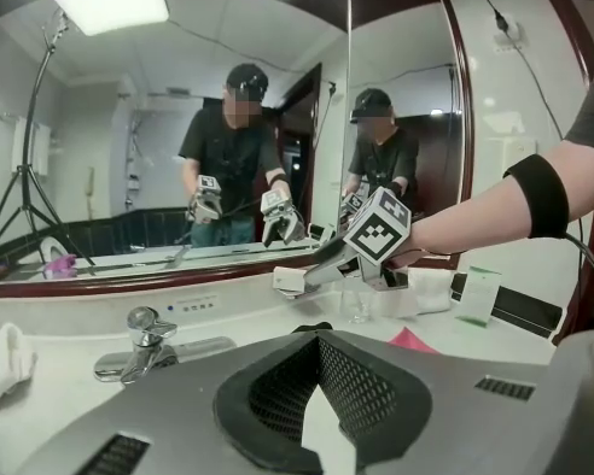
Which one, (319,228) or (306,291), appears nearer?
(306,291)

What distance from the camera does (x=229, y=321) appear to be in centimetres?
37.9

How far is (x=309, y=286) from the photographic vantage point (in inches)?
15.24

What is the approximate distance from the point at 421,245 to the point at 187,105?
97.09 inches

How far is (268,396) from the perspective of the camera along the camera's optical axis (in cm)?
6.3

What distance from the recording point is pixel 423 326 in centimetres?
35.3

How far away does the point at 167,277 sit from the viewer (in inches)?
12.23

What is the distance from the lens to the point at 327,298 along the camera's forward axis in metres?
0.493

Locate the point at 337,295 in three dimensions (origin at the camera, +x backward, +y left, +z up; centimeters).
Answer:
(-50.5, -11.6, -17.2)

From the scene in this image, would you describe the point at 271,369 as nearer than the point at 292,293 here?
Yes

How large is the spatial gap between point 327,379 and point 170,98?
2450 millimetres

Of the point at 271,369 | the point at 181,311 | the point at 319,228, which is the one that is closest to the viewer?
the point at 271,369

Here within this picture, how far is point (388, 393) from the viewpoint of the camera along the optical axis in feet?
0.164

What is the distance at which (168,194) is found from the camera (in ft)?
6.237

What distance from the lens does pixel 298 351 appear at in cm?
8.7

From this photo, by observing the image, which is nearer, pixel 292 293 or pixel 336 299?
pixel 292 293

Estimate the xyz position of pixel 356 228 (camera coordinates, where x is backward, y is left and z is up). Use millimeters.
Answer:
(-231, -79, 12)

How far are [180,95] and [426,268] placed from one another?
2.460 metres

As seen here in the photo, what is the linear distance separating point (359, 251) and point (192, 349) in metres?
0.344

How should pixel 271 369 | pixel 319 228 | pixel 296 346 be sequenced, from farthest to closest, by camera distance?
pixel 319 228 > pixel 296 346 > pixel 271 369

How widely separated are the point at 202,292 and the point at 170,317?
3.51 inches

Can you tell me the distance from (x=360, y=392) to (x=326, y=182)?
993 mm

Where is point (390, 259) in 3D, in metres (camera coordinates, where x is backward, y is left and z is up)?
(-0.257, -0.144, -0.035)
